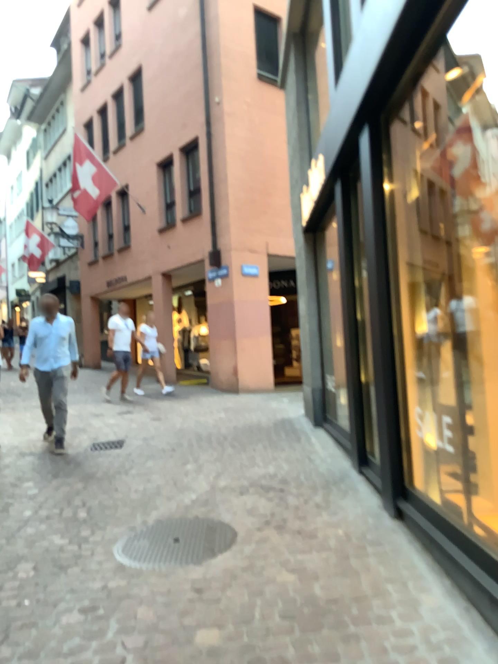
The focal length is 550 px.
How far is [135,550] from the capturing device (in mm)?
3057

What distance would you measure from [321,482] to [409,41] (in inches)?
115

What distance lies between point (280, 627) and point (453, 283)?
7.56 feet

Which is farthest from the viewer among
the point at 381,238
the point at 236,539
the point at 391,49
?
the point at 381,238

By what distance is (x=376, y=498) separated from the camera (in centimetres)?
362

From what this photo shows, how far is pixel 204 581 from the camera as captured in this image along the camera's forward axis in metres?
2.66

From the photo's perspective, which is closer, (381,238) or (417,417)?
(417,417)

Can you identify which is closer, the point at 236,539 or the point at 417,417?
the point at 417,417

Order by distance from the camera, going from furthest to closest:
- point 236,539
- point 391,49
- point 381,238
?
1. point 381,238
2. point 236,539
3. point 391,49

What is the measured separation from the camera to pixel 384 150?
3.42 meters

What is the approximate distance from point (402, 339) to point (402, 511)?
97cm

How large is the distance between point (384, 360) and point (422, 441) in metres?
0.65

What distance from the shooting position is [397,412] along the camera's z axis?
3.31m

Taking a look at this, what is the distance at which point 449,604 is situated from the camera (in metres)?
2.29

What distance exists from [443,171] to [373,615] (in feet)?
8.53

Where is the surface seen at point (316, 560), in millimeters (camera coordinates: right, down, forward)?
(348, 1195, 2789)

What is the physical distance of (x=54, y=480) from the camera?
15.0ft

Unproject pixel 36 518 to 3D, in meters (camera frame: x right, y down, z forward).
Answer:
(-1.44, 1.32, 3.73)

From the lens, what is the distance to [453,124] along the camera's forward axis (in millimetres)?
3508

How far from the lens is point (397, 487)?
3283mm

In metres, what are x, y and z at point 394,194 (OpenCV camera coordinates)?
(0.91, -0.81, 3.43)

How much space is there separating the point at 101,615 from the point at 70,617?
0.14 m
